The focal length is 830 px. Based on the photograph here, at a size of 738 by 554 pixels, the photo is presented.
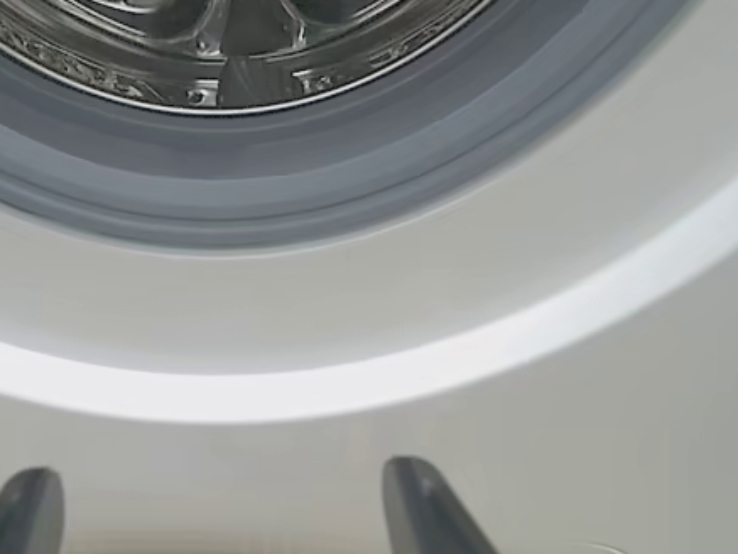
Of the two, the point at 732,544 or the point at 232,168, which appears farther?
the point at 732,544

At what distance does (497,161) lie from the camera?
0.31 meters

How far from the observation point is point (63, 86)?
0.31 m

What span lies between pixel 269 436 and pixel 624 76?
0.620 feet

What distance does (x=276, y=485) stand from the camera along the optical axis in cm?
37.4

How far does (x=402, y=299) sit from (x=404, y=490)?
0.25 metres

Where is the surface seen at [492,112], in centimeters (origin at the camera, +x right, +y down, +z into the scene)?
(4.0, -5.4, 30.1)

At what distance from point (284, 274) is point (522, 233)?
0.09m

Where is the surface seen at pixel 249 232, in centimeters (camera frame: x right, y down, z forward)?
(-4.5, -1.6, 31.7)

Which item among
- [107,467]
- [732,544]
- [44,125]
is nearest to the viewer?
[44,125]

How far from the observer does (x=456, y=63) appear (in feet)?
1.00

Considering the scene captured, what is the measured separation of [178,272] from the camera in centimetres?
32.5

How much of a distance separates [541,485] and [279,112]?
209mm

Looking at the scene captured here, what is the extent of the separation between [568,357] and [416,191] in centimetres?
9.3

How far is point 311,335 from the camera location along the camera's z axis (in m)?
0.35

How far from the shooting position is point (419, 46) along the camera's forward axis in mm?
303

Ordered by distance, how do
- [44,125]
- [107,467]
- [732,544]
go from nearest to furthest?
1. [44,125]
2. [107,467]
3. [732,544]

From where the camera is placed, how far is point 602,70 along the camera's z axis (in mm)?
299

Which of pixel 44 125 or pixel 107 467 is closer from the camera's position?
pixel 44 125

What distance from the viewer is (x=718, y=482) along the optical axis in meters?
0.41

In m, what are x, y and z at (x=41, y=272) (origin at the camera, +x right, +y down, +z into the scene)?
(-0.130, -0.002, 0.318)

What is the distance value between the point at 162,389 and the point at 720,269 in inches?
8.57
